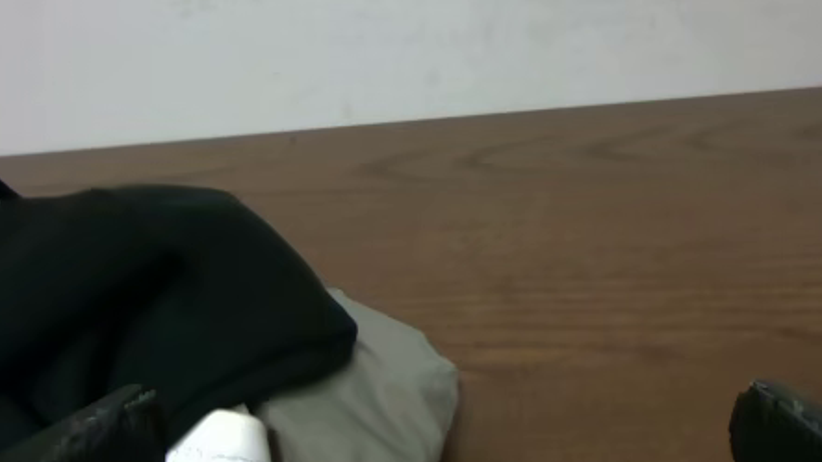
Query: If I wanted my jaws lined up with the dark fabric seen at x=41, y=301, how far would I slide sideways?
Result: With respect to the gripper tips, the lateral displacement of the dark fabric seen at x=41, y=301 is 12.2 centimeters left.
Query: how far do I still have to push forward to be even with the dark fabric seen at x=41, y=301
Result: Looking down the gripper's axis, the fingertips are behind the dark fabric seen at x=41, y=301 by 7.6 centimeters.
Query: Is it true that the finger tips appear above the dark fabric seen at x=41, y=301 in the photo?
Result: No.
